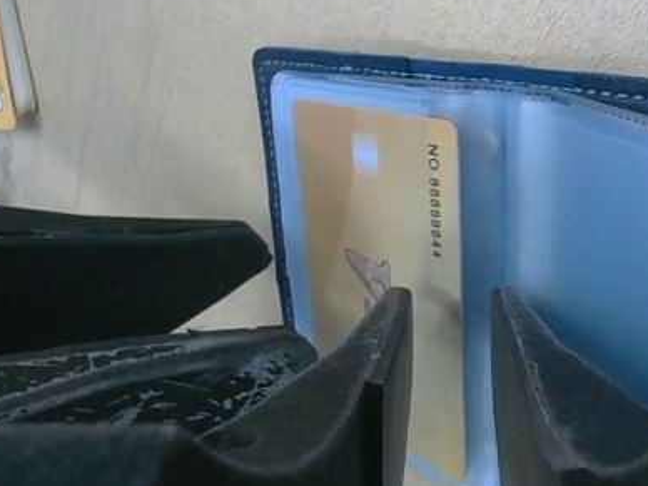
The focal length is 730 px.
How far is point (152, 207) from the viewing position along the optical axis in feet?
0.931

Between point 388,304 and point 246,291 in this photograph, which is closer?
point 388,304

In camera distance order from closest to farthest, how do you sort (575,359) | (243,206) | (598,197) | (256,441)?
(256,441)
(575,359)
(598,197)
(243,206)

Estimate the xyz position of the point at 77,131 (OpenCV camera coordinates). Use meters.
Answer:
(-0.099, -0.046, 0.319)

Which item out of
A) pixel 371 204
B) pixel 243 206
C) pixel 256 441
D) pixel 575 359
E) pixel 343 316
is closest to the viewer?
pixel 256 441

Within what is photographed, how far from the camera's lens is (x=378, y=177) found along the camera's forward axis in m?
0.161

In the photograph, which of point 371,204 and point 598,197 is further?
point 371,204

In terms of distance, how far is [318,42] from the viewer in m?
0.186

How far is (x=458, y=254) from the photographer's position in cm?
14.7

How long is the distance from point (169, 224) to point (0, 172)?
0.267 meters

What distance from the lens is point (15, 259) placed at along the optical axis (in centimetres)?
17.1

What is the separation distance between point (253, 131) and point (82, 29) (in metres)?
0.111

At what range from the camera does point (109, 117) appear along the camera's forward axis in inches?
11.53

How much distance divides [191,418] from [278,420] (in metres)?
0.073

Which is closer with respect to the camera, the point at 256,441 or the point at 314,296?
the point at 256,441

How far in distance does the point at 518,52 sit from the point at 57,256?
110mm

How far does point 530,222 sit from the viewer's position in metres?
0.134

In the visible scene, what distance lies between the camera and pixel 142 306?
18.8cm

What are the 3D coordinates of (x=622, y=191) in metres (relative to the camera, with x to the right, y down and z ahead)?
(0.049, -0.009, 0.113)

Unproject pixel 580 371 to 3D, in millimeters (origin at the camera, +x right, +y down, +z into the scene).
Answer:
(34, 17, 93)

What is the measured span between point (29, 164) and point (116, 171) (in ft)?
0.314

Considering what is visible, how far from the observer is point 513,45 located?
0.139 metres

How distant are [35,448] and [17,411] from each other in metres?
0.104
